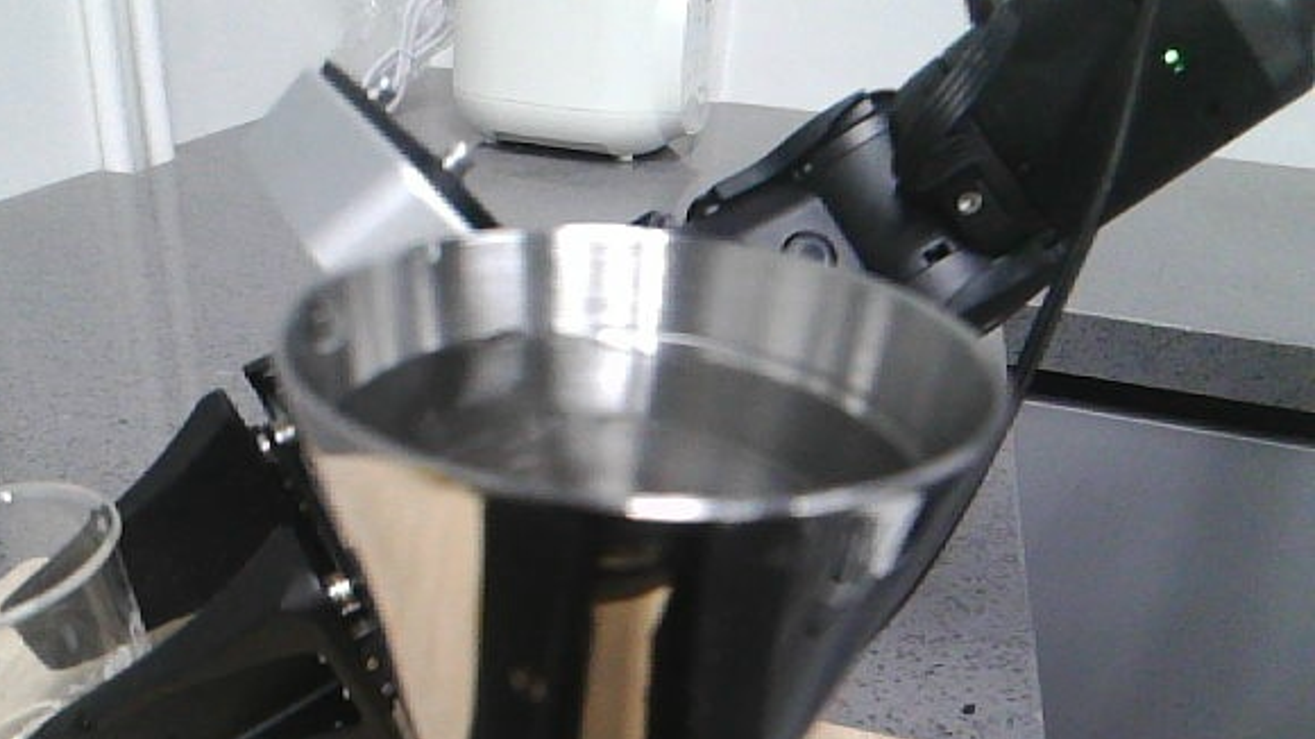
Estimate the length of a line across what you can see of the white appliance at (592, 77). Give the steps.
Physical size ~ 21.4 cm
Endpoints: (454, 77), (706, 77)
Size in the image = 706 - 454 = 252 px
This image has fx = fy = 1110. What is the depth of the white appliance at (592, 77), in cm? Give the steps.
Depth = focal length * physical size / size in the image = 1110 * 21.4 / 252 = 94.3 cm
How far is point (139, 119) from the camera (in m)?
0.82
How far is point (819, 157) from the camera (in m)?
0.27
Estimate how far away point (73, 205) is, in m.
0.72
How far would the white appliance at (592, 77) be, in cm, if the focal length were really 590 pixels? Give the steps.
Depth = focal length * physical size / size in the image = 590 * 21.4 / 252 = 50.1 cm
